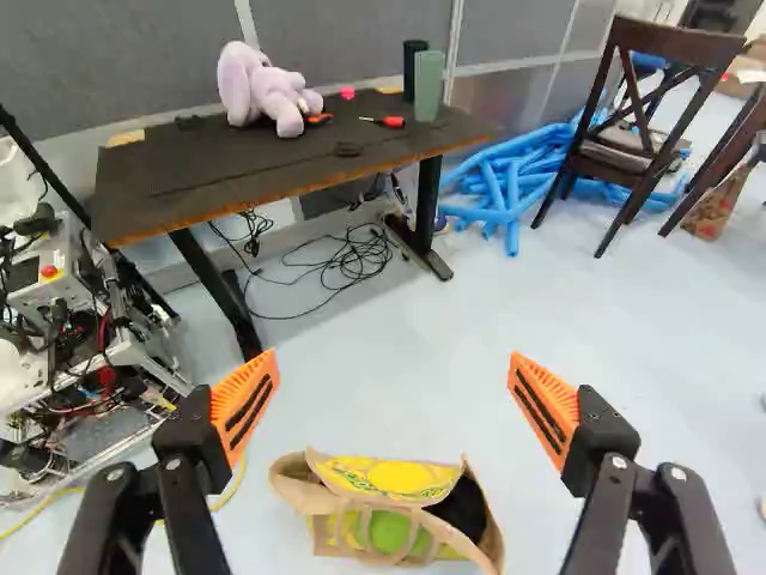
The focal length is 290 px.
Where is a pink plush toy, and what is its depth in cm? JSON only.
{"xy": [254, 86], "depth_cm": 68.8}
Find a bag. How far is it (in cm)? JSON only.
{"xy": [378, 512], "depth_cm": 59.9}
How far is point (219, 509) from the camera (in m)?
0.778
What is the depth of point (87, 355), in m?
0.626
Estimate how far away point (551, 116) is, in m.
1.879
